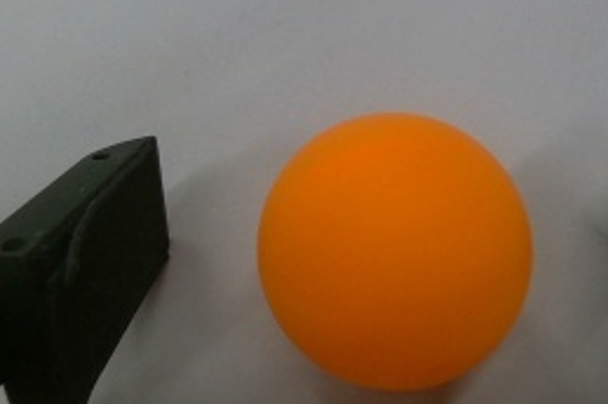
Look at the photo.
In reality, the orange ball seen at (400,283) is 4 cm wide.
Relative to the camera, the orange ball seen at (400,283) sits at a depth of 7 cm.
